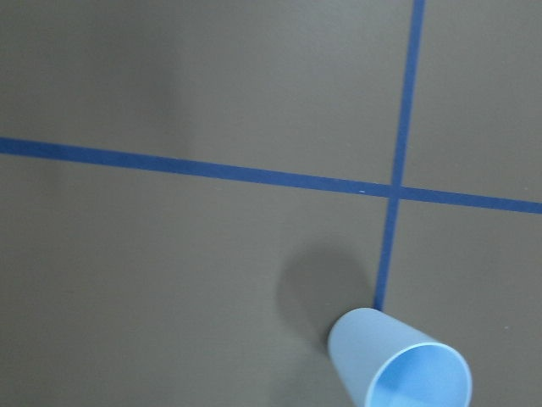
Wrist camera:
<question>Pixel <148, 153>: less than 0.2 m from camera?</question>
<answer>no</answer>
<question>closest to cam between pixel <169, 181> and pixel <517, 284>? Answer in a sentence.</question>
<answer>Looking at pixel <169, 181> and pixel <517, 284>, what sits nearer the lens is pixel <169, 181>.</answer>
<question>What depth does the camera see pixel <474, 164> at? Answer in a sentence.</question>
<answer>The depth at pixel <474, 164> is 0.327 m.</answer>
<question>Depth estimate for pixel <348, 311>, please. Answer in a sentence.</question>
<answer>Seen from the camera, pixel <348, 311> lies at a depth of 0.318 m.</answer>
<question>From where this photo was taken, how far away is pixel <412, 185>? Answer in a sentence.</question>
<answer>In camera coordinates, pixel <412, 185> has a depth of 0.315 m.</answer>
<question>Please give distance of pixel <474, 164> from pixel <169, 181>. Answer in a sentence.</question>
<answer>The estimated distance from pixel <169, 181> to pixel <474, 164> is 0.246 m.</answer>
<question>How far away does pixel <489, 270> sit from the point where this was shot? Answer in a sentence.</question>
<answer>The range from the camera to pixel <489, 270> is 0.348 m.</answer>
